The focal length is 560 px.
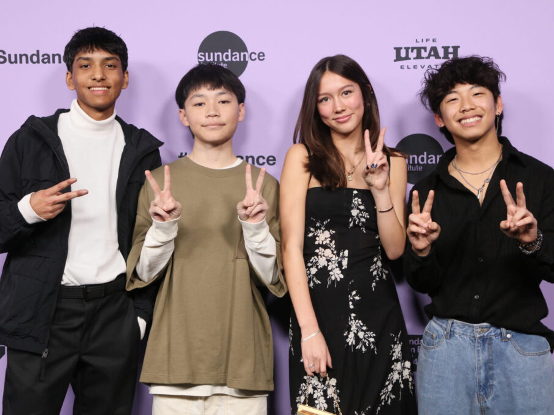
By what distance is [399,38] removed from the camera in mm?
2456

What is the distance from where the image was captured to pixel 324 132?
7.12 feet

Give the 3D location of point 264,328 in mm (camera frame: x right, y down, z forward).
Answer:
(-46, 433, 2013)

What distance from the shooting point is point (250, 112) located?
2480 millimetres

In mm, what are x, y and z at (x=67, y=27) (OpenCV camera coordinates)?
(-923, -796, 2478)

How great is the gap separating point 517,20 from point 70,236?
6.67 ft

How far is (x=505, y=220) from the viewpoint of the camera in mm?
1712

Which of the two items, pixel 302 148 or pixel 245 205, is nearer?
pixel 245 205

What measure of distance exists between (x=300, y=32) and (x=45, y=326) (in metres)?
1.57

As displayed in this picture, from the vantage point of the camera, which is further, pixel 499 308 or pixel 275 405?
pixel 275 405

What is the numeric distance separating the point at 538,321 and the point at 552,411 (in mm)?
276

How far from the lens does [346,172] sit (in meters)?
2.06

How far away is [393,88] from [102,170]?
128 cm

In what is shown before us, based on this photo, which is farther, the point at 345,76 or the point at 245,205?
the point at 345,76

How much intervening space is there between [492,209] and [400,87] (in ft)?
2.70

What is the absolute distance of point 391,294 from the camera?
78.8 inches

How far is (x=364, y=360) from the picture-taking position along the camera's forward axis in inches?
74.0

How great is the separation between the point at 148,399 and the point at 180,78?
1413 millimetres

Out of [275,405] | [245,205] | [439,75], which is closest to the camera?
[245,205]

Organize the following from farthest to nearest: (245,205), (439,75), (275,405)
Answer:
(275,405) > (439,75) > (245,205)

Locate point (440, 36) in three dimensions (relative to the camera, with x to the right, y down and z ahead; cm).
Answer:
(71, -74, 245)

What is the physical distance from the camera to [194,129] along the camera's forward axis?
205 centimetres

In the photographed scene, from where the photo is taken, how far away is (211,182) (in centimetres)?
202
